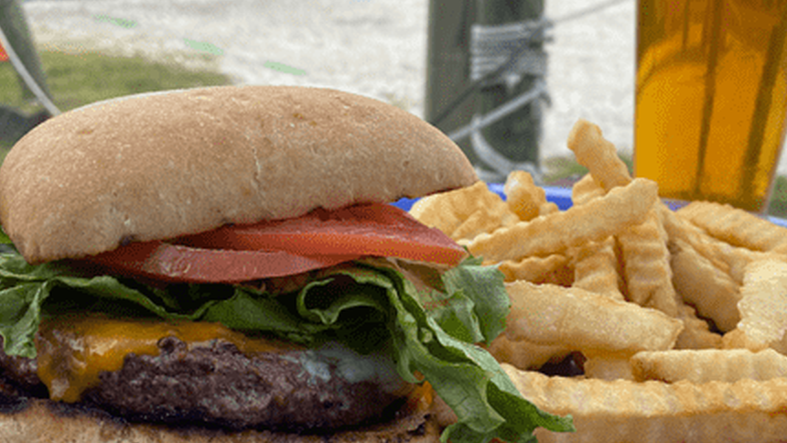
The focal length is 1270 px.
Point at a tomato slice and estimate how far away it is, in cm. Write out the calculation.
Position in the image: (286, 248)
Edges: (92, 262), (462, 248)
Apparent size = √((462 - 92)² + (262 - 248)²) = 370 px
True size ≈ 8.7 cm
Depth = focal length × true size / apparent size = 1270 × 8.7 / 370 = 29.9 cm
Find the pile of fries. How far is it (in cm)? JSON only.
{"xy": [668, 348], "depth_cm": 31.7}
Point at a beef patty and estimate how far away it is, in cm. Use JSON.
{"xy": [233, 383], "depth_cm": 28.6}
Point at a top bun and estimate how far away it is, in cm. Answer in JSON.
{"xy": [211, 163], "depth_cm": 29.6}
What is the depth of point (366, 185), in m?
0.315
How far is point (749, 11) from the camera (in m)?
0.415
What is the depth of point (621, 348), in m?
0.311
